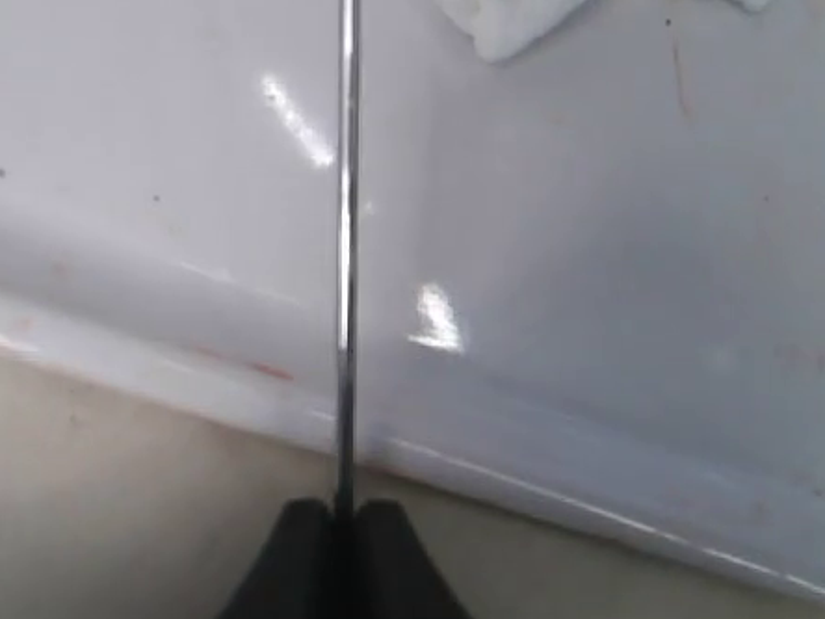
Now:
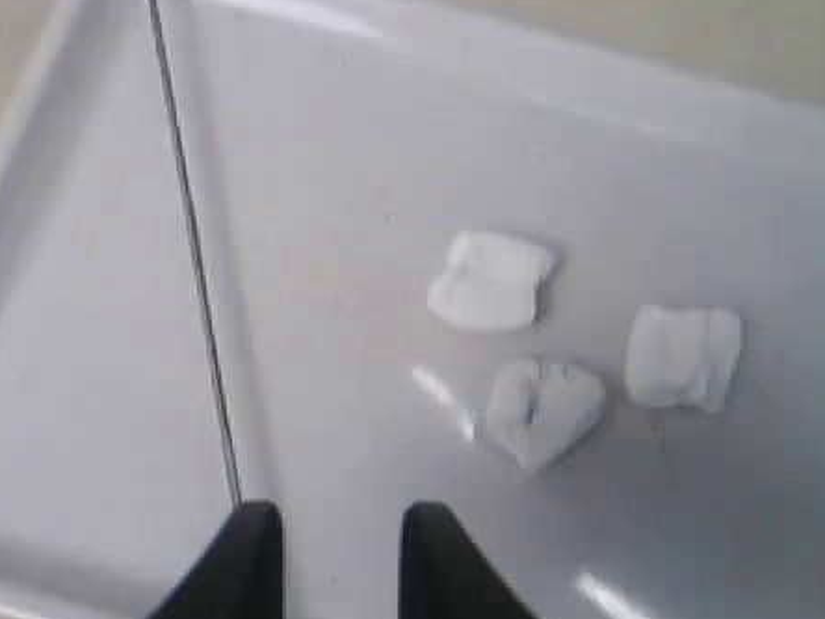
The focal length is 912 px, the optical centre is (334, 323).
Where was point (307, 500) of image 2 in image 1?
[119, 57]
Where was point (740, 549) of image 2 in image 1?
[757, 207]
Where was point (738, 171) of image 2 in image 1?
out of view
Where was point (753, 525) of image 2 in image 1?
[778, 176]
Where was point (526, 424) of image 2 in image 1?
out of view
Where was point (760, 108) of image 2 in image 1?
out of view
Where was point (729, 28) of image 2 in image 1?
out of view
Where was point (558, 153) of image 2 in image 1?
out of view
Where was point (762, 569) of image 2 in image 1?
[781, 237]
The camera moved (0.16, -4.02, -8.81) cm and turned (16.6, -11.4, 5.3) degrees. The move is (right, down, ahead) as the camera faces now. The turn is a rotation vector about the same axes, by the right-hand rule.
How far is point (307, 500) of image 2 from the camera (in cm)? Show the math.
Match in image 1: (119, 57)
Lens distortion: small
Corrected for the turn = (119, 57) rotated by (-16.6, 11.4, -5.3) degrees = (300, 344)
Parallax in y = 344 - 500 = -156 px
Pixels from centre = 344 - 323 = 21 px
Depth = (focal length · move down - pixels from centre · move ahead) / parallax = (912 · (-4.02) - 21 · (-8.81)) / (-156) = (-3666.24 - (-185.01)) / (-156) = -3481.23 / (-156) = 22.3 cm
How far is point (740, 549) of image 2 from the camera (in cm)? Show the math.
Match in image 1: (757, 207)
Lens distortion: small
Corrected for the turn = (757, 207) rotated by (-16.6, 11.4, -5.3) degrees = (1001, 423)
Parallax in x = 1001 - 740 = 261 px
Pixels from centre = 1001 - 334 = 667 px
Depth = (focal length · move right - pixels from centre · move ahead) / parallax = (912 · 0.16 - 667 · (-8.81)) / 261 = (145.92 - (-5876.27)) / 261 = 6022.19 / 261 = 23.1 cm
